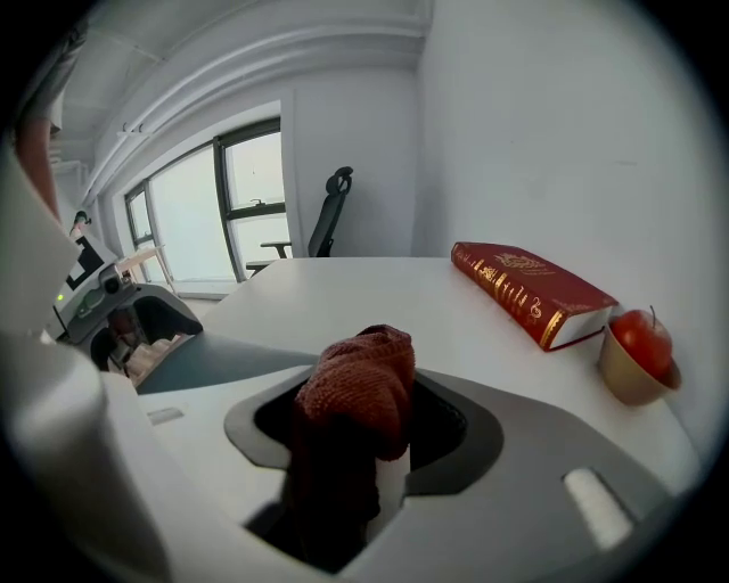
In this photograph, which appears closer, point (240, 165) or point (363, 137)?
point (363, 137)

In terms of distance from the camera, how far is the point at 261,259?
1.81 metres

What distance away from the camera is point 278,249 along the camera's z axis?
130.1 centimetres

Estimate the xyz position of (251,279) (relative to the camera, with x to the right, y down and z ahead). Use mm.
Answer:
(-238, -13, 323)

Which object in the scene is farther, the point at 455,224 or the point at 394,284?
the point at 455,224

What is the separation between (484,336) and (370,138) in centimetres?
146.1

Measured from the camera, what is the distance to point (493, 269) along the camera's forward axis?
0.23 meters

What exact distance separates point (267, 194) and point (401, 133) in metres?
1.38

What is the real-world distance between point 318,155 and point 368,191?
0.49 metres

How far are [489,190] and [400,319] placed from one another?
54.7 centimetres

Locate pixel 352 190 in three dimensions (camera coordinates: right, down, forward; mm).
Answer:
(-94, -742, 1241)

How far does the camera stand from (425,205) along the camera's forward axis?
1.03 meters

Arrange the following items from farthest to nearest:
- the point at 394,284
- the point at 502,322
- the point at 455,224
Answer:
the point at 455,224, the point at 394,284, the point at 502,322

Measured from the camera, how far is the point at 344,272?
1.109ft

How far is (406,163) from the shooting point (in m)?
1.12

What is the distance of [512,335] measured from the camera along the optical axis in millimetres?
163

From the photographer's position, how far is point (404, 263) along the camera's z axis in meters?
0.38

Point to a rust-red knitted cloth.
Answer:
(358, 387)
